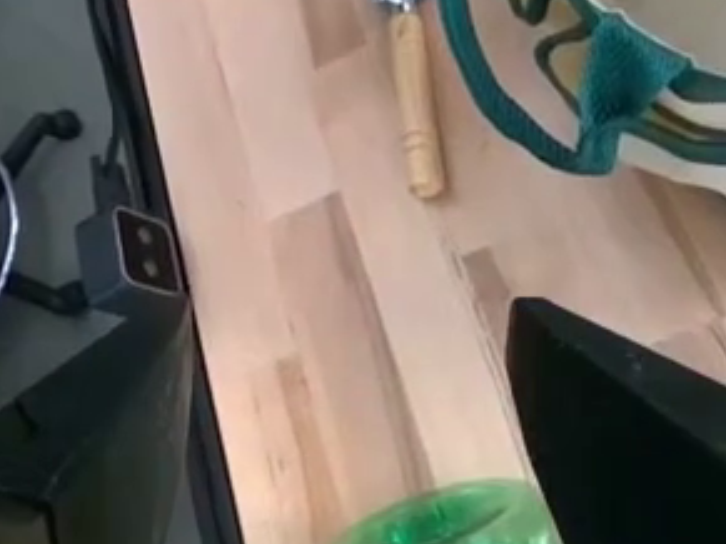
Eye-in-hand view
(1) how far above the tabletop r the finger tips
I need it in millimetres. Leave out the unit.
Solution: 250
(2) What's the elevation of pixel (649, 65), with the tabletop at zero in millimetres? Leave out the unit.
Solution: 153
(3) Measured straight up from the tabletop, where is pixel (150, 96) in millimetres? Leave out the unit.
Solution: 0
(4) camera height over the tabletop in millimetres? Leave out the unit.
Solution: 352
